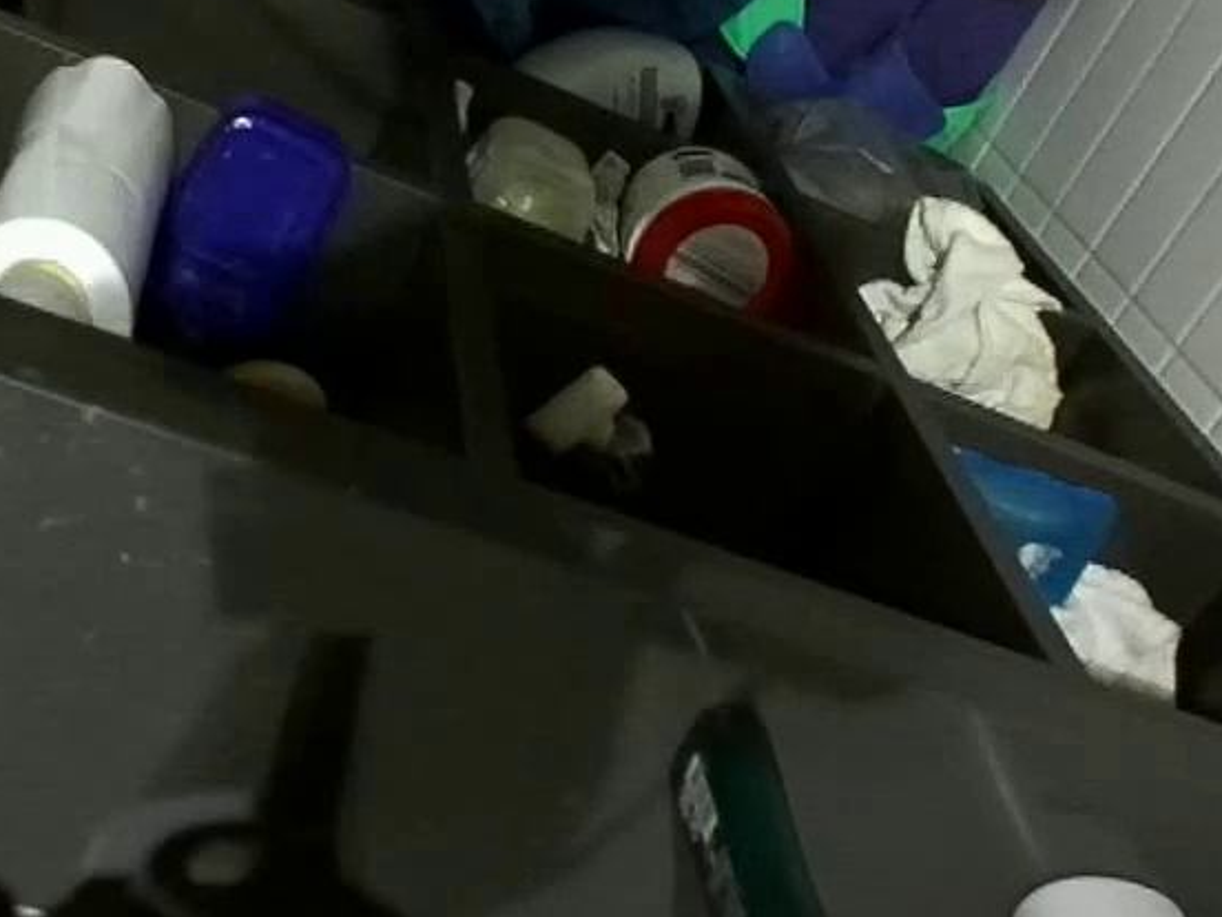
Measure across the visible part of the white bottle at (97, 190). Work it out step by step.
Real span: about 5.6 cm
Edges: (13, 158), (158, 214)
Span in pixels = sqrt((158 - 13)^2 + (214 - 158)^2) = 155 px
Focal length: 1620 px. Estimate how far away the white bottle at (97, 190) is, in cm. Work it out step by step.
Distance from the camera = focal length * real span / span in pixels = 1620 * 5.6 / 155 = 58.5 cm
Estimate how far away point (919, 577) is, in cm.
75.3
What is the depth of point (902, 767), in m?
0.588
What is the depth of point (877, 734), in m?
0.578
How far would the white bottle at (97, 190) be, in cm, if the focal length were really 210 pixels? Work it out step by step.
Distance from the camera = focal length * real span / span in pixels = 210 * 5.6 / 155 = 7.6 cm
